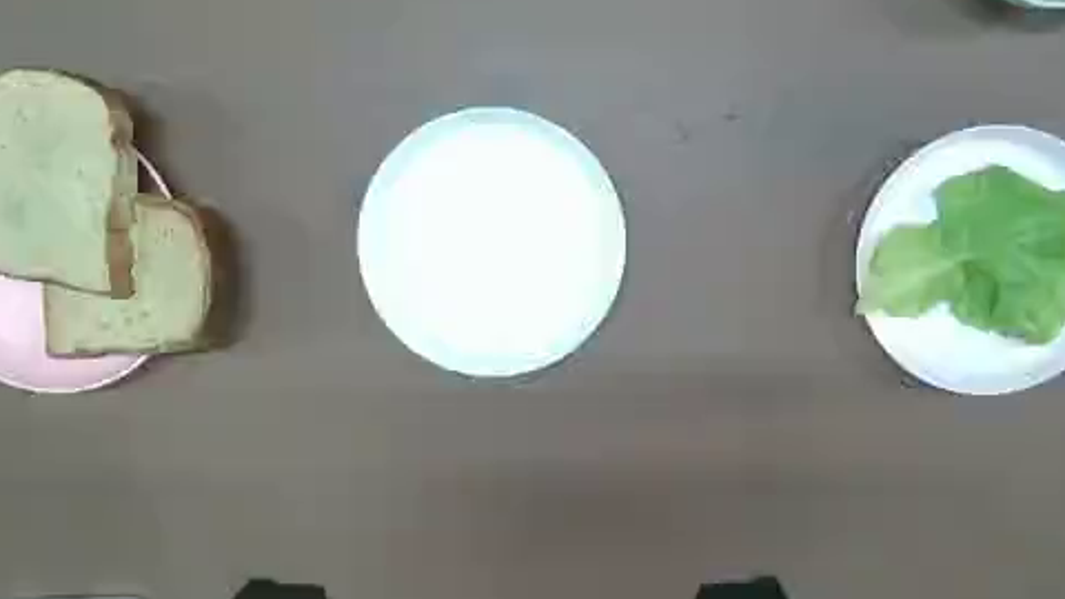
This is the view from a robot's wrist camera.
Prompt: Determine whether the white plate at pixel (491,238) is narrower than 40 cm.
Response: yes

